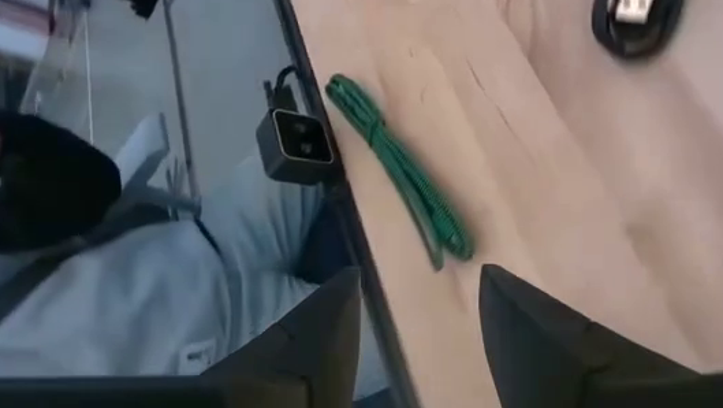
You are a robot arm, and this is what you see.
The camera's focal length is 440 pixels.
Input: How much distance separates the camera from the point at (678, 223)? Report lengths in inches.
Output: 6.9 inches
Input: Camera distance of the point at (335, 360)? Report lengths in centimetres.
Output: 6.8 centimetres
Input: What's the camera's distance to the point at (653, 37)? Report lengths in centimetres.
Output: 18.0 centimetres
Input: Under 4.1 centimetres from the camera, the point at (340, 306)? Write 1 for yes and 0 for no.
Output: 0
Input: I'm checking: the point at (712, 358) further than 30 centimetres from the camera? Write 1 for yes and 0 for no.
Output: 0
